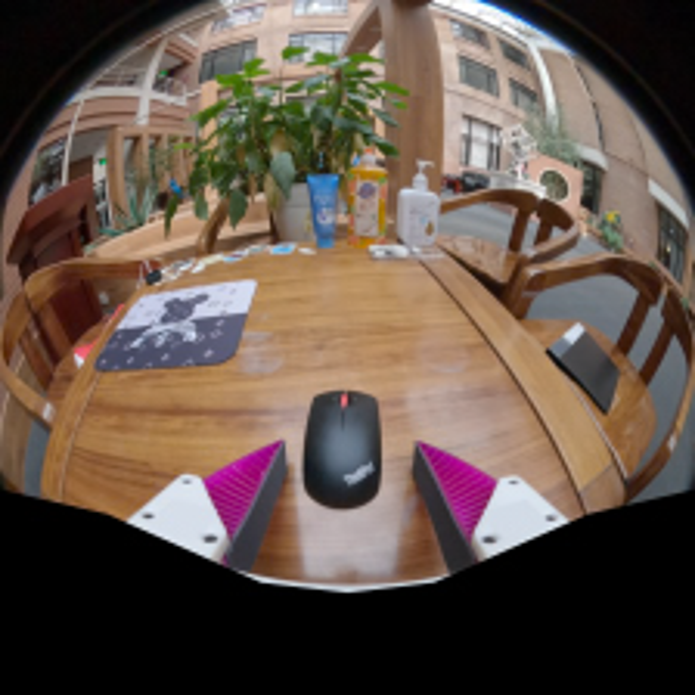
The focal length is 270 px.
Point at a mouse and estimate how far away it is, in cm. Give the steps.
Pixel: (342, 429)
Endpoints: (305, 449), (380, 449)
Size in pixels = 380 - 305 = 75 px
Actual size ~ 5.2 cm
Depth = focal length * actual size / size in pixels = 270 * 5.2 / 75 = 18.7 cm
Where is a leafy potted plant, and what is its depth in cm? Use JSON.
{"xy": [265, 141], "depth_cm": 71.9}
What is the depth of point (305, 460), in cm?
17.9
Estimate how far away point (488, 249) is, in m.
1.127
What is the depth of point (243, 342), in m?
0.305
